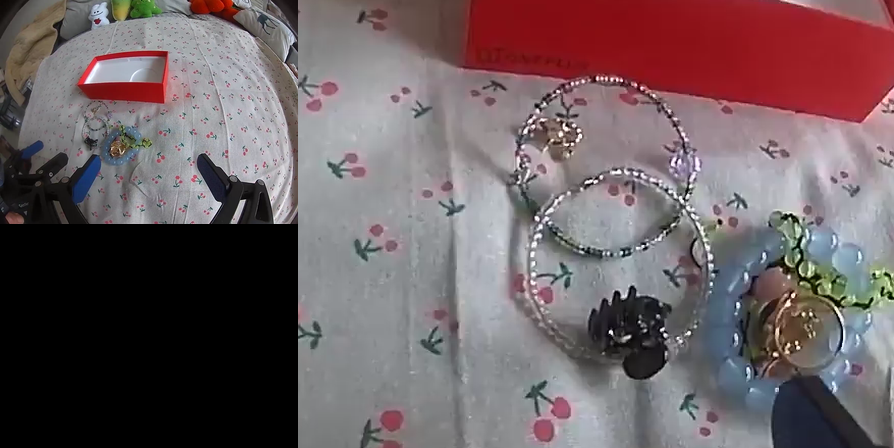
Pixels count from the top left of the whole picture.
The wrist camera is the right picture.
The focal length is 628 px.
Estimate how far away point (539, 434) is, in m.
0.163
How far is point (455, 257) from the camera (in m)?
0.186
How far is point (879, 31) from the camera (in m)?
0.194
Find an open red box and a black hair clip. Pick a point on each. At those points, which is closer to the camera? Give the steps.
Open red box: pixel (672, 42), depth ≈ 21.1 cm
Black hair clip: pixel (626, 330), depth ≈ 17.6 cm
Compare the depths: 17.6 < 21.1
Closer: black hair clip
